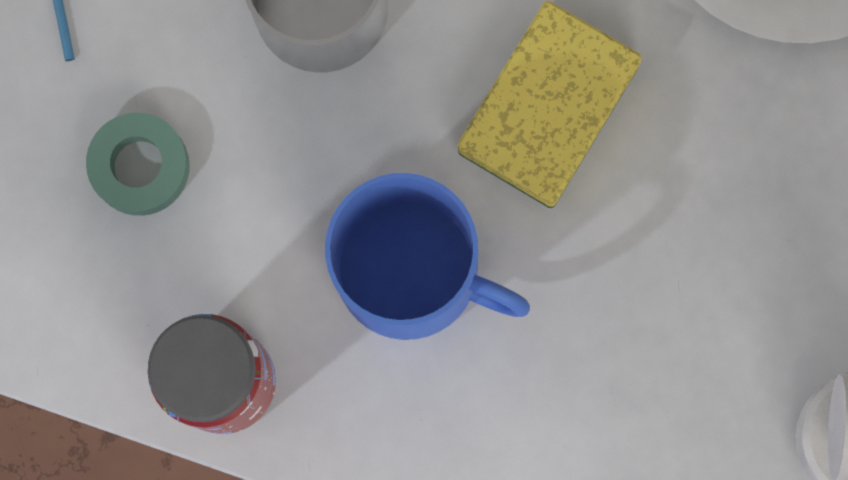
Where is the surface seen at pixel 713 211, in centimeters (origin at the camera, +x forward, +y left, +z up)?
(137.2, -17.9, 1.8)

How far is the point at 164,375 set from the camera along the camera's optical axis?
4.077ft

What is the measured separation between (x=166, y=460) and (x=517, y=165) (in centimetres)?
78.8

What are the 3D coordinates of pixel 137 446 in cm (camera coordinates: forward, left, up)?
(204.1, 26.3, -19.0)

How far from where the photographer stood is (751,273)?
136.7 centimetres

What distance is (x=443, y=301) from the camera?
1.364 metres

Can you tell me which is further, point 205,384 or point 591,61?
point 591,61

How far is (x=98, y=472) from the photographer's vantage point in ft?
6.688

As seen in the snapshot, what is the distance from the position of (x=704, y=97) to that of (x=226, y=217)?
0.306 meters

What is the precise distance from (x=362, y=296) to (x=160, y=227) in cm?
13.3

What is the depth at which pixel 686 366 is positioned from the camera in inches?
53.56

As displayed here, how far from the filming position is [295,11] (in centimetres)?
138.9

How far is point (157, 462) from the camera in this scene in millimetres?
2039

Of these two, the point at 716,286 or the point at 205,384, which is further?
the point at 716,286

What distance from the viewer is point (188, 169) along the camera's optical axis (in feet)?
4.519

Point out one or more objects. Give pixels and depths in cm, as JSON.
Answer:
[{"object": "mug", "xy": [409, 258], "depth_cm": 136.8}, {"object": "sponge", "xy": [549, 104], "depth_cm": 135.4}]

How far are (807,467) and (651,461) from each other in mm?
94
